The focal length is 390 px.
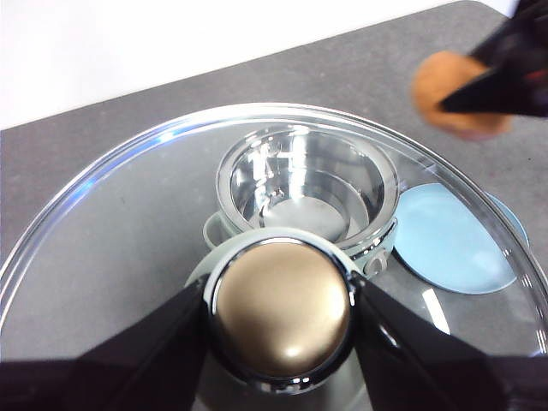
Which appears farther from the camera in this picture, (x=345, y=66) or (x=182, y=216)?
(x=345, y=66)

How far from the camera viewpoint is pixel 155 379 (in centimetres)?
8.2

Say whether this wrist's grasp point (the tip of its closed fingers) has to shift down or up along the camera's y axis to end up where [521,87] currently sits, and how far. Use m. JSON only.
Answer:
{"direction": "up", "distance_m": 0.097}

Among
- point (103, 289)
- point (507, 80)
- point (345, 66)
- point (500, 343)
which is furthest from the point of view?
point (345, 66)

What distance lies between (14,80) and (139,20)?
25.1 cm

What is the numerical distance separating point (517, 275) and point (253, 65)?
81.7 centimetres

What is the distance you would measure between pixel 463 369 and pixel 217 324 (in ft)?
0.211

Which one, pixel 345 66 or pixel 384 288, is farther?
pixel 345 66

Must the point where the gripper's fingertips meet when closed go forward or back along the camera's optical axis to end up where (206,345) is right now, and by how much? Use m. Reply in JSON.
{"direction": "back", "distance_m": 0.018}

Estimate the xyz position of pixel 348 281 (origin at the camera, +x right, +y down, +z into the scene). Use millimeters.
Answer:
(21, 23, 117)

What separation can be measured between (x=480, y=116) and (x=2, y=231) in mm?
678

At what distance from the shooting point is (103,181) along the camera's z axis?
19.0 cm

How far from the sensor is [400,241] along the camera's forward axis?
0.589 metres

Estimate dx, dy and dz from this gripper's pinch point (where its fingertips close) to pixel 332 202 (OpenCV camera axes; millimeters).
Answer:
(60, -31, 313)

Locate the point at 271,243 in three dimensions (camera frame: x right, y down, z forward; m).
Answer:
(-0.003, 0.011, 0.116)

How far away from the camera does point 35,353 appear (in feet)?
1.627

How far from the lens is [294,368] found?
99 mm

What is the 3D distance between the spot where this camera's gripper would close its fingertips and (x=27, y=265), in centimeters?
11.7

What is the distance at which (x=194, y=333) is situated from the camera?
0.104 m

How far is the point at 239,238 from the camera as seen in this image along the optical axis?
0.125 m

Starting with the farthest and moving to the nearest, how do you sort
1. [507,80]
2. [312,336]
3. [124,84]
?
[124,84] > [507,80] > [312,336]

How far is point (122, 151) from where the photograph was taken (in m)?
0.190

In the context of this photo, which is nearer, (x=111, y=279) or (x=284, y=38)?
(x=111, y=279)

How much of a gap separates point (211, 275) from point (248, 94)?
0.760 meters

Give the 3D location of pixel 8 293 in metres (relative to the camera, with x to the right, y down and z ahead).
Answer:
(-0.115, 0.037, 0.166)

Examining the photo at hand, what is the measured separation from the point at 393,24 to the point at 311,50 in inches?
9.77

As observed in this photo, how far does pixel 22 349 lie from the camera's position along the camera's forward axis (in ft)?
1.637
